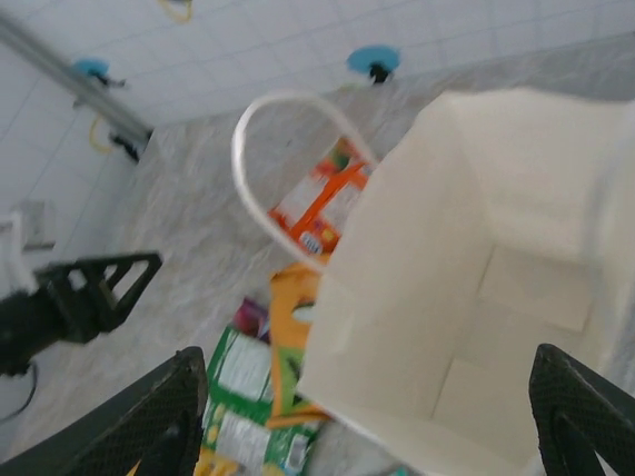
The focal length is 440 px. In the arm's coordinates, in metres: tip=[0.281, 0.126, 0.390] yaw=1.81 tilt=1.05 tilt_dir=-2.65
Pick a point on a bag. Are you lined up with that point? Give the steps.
Bag: pixel (493, 241)
Going straight down, the gripper lands at: (533, 446)
Offset right in the image ≈ -0.004 m
Offset up in the image ≈ 0.203 m
Image right, in the arm's axes = (cos(yaw), sin(yaw)) = (cos(1.81), sin(1.81)) = (-0.237, 0.972)
Image up, in the arm's axes = (-sin(yaw), cos(yaw)) = (-0.972, -0.237)
Move = offset right × image right + offset up × image up = -0.004 × (-0.237, 0.972) + 0.203 × (-0.972, -0.237) = (-0.196, -0.052) m
Goal = tip + move = (0.281, 0.126) + (-0.196, -0.052) = (0.085, 0.074) m
Length of the move = √((-0.196)² + (-0.052)²) = 0.203 m
Lined up (within 0.02 m)? 0.203 ≥ 0.02, so no
